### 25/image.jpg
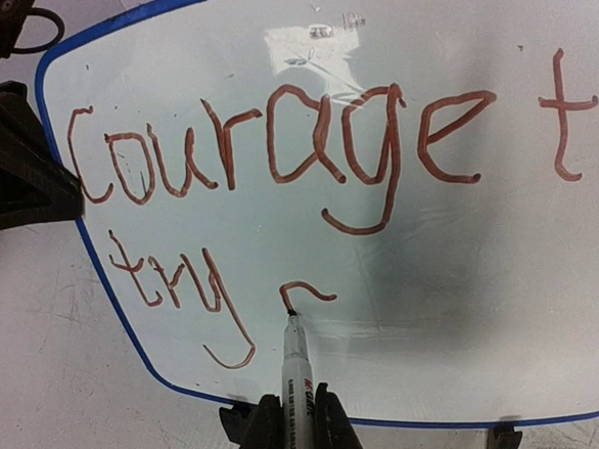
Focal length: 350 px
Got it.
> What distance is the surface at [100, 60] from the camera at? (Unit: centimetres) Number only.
11
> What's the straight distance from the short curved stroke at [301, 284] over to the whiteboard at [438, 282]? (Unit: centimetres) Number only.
5
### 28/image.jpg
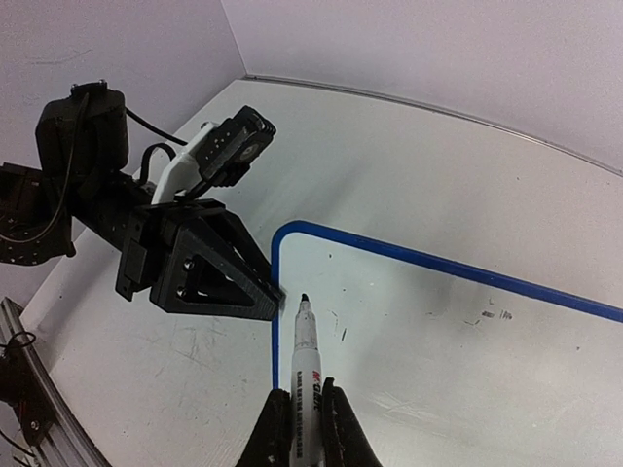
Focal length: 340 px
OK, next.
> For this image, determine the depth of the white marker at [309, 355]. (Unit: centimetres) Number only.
11
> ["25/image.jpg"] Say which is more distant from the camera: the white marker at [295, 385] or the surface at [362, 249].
surface at [362, 249]
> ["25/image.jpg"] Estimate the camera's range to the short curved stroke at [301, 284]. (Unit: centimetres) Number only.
14
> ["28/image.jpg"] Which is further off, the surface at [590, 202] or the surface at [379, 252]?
surface at [590, 202]
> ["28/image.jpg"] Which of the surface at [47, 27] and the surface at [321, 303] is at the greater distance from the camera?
surface at [47, 27]
